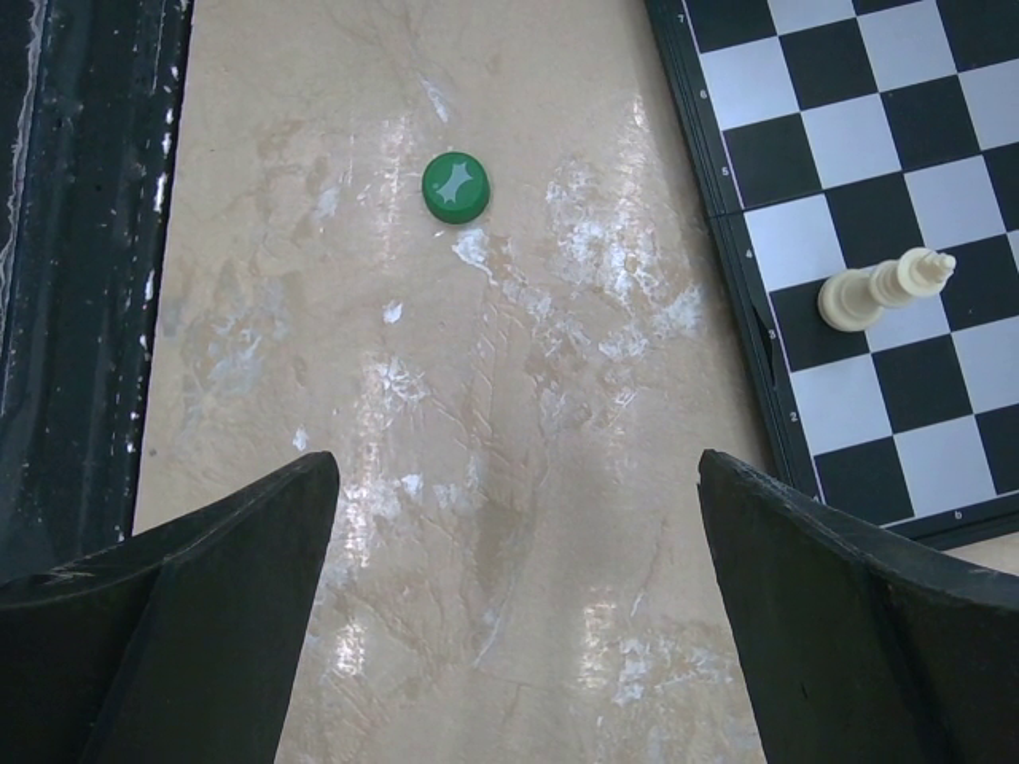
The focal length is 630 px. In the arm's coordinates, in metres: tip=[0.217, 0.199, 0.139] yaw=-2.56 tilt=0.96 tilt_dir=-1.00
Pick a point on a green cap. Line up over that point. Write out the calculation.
Green cap: at (454, 183)
Where the gripper would land: (514, 455)
Error right in the picture ≈ -0.027 m
Error up in the picture ≈ 0.118 m
Picture right, in the arm's axes = (cos(yaw), sin(yaw)) = (cos(-2.56), sin(-2.56)) = (-0.836, -0.549)
Picture up, in the arm's axes = (-sin(yaw), cos(yaw)) = (0.549, -0.836)
Move = error right × picture right + error up × picture up = -0.027 × (-0.836, -0.549) + 0.118 × (0.549, -0.836) = (0.087, -0.084) m
Target = tip + move = (0.217, 0.199) + (0.087, -0.084) = (0.304, 0.115) m
Length of the move = √(0.087² + (-0.084)²) = 0.121 m
Lined up to begin with (within 0.02 m)? 0.121 ≥ 0.02, so no
